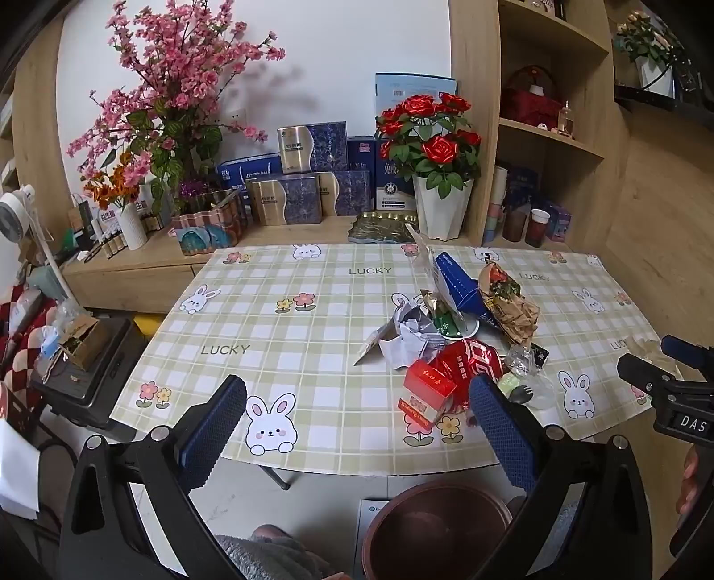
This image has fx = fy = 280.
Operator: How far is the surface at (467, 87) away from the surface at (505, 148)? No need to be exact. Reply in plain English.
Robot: The segment joining the surface at (467, 87) and the surface at (505, 148) has a length of 33 centimetres.
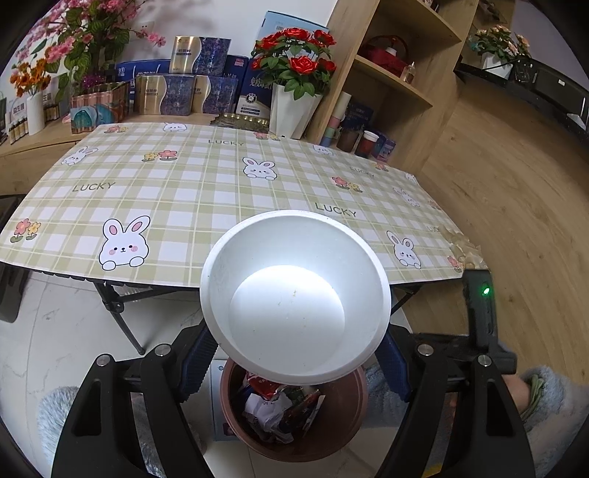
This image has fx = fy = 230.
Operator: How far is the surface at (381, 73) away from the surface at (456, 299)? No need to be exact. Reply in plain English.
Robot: The segment joining the surface at (381, 73) and the surface at (456, 299) has a length of 91 centimetres.
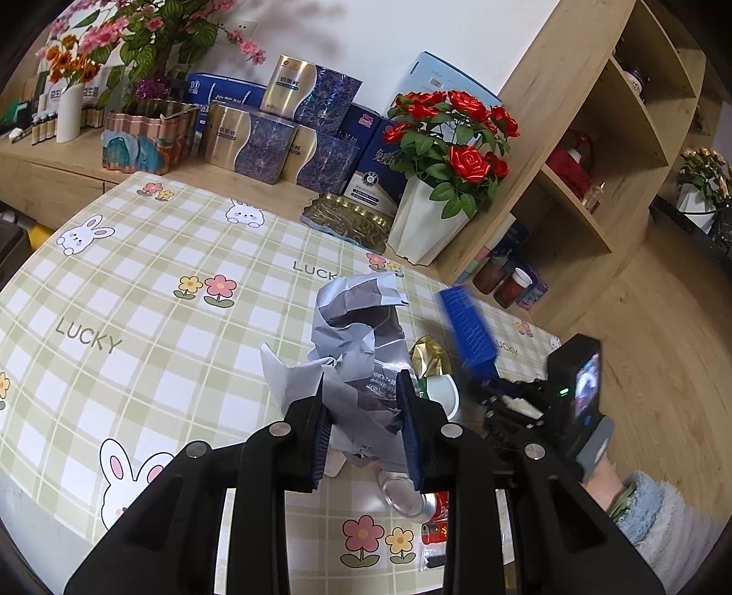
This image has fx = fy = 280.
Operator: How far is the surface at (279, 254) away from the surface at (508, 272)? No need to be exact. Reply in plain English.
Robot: The segment joining the surface at (279, 254) and the surface at (508, 272) has a length of 63 centimetres.
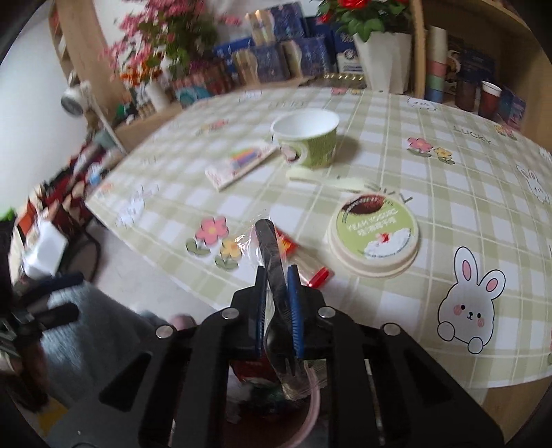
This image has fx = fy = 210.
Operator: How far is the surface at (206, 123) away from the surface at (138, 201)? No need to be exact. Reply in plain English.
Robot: The segment joining the surface at (206, 123) and the surface at (138, 201) has a length of 27 centimetres.
